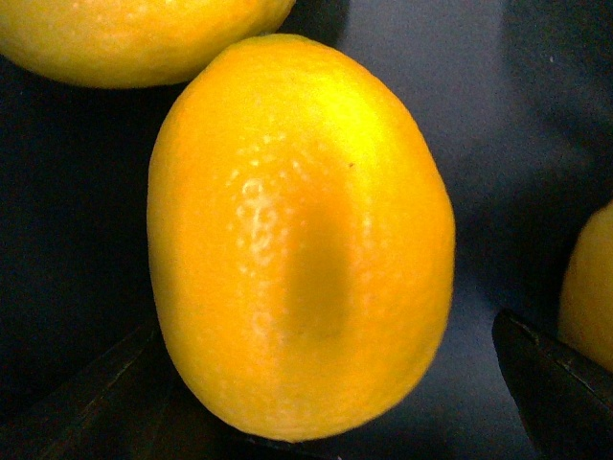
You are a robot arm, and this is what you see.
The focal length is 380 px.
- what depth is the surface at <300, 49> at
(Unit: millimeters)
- 68mm
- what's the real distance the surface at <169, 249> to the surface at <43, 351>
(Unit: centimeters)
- 11.1cm
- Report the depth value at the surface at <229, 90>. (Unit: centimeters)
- 6.4cm
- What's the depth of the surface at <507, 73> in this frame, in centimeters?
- 10.5cm
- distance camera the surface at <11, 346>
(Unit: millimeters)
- 141mm
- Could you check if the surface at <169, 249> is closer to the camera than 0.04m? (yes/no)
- no
